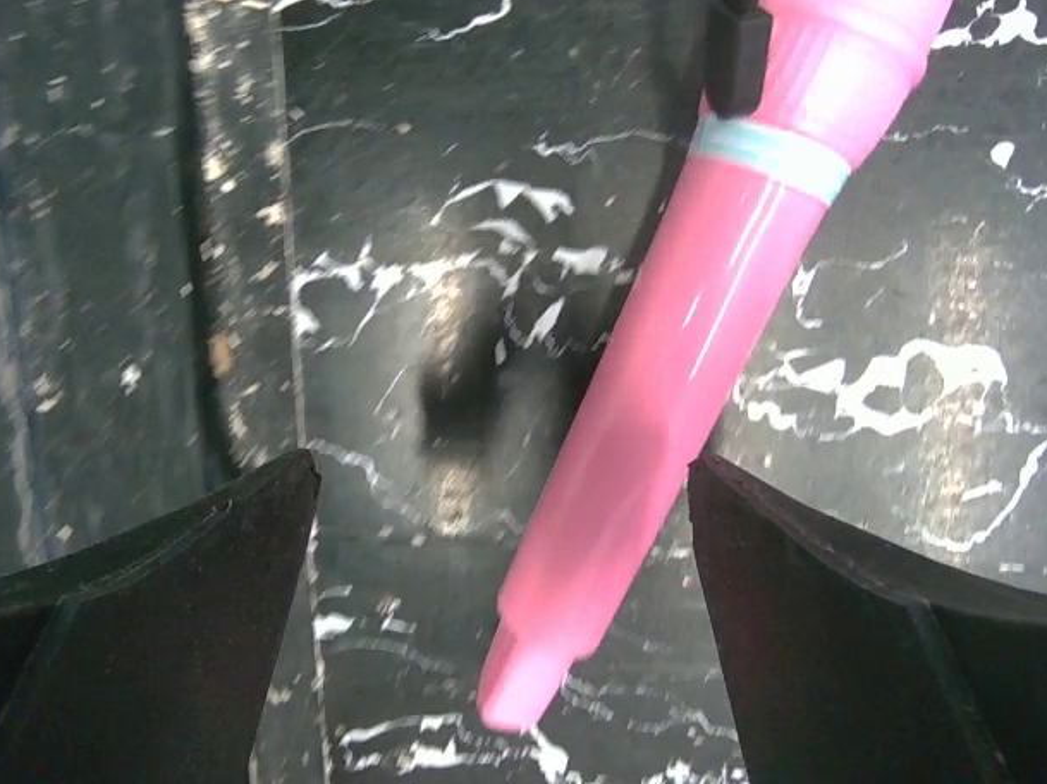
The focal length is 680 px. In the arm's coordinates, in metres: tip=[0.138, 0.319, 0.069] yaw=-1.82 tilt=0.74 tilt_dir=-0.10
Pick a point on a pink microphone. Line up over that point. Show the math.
Pink microphone: pixel (857, 26)
Where the gripper would land: (522, 420)
Error right in the picture ≈ 0.070 m
Error up in the picture ≈ 0.090 m
Picture right, in the arm's axes = (cos(yaw), sin(yaw)) = (cos(-1.82), sin(-1.82)) = (-0.247, -0.969)
Picture up, in the arm's axes = (-sin(yaw), cos(yaw)) = (0.969, -0.247)
Move = error right × picture right + error up × picture up = 0.070 × (-0.247, -0.969) + 0.090 × (0.969, -0.247) = (0.070, -0.090) m
Target = tip + move = (0.138, 0.319) + (0.070, -0.090) = (0.208, 0.229) m
Distance to move = √(0.070² + (-0.090)²) = 0.114 m
Lined up to begin with (within 0.02 m)? 0.114 ≥ 0.02, so no
